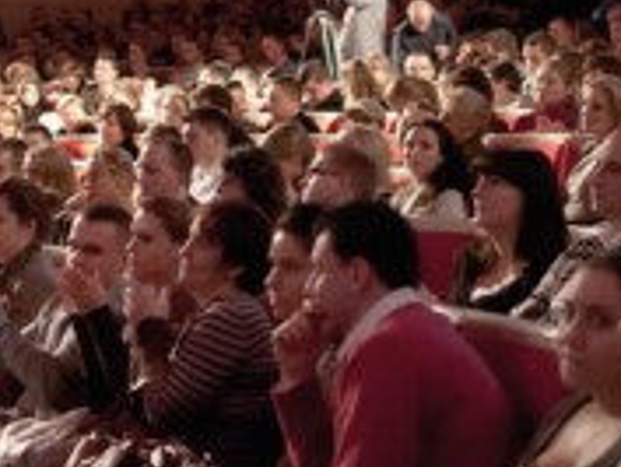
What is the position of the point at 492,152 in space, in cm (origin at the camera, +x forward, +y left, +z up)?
(495, -42, 19)

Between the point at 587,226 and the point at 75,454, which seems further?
the point at 587,226

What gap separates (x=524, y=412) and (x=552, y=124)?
16.0 ft

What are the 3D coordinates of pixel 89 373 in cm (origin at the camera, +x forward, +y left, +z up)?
(449, 47, -30)

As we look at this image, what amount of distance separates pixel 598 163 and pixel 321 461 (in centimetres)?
118

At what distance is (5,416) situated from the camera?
501 cm

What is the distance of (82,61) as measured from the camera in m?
17.1

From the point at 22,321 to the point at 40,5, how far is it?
16844 millimetres

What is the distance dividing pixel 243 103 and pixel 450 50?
2.53 metres

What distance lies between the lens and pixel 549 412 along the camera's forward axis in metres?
3.68

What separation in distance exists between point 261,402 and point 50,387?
0.54 metres

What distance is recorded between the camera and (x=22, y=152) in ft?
24.5

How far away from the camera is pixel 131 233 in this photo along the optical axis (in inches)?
185

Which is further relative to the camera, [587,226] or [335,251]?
[587,226]

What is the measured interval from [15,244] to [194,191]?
1.76 meters

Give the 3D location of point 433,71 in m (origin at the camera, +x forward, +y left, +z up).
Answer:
(10.73, -0.61, 0.81)

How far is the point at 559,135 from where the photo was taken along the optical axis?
7.82 metres

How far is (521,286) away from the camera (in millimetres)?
4795

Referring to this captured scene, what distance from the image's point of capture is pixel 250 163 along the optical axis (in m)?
5.58

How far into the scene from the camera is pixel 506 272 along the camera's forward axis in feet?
16.1
